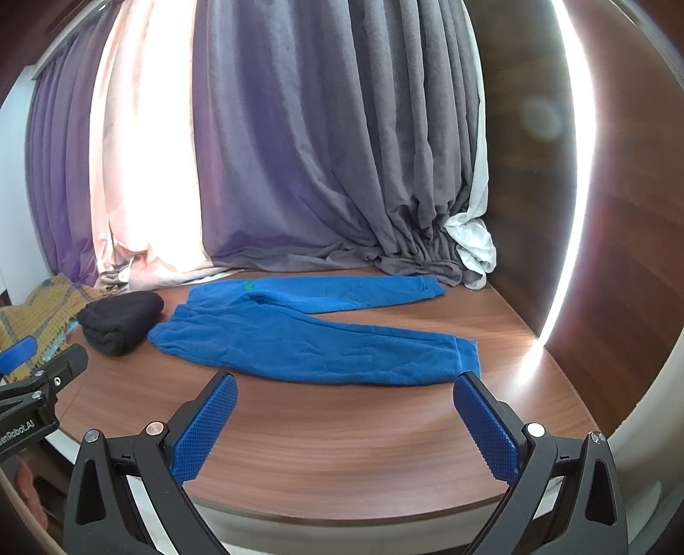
What's the range from the camera to the surface at [126, 331]?
A. 63.8 centimetres
B. 40.4 centimetres
C. 100.7 centimetres
D. 25.5 centimetres

B

How much distance separates the camera from the surface at [473, 410]?
A. 12.6 centimetres
B. 26.3 centimetres
C. 18.2 centimetres
D. 8.7 centimetres

D

Estimate how far the surface at [126, 331] lies from the surface at [305, 320] in the physical scene.
A. 26.1 centimetres
B. 11.4 centimetres
C. 39.5 centimetres
D. 17.2 centimetres

C

At what distance from the camera does the surface at [164, 429] appear?
A. 6.0 centimetres
B. 3.6 centimetres
C. 2.2 centimetres
D. 1.3 centimetres

A

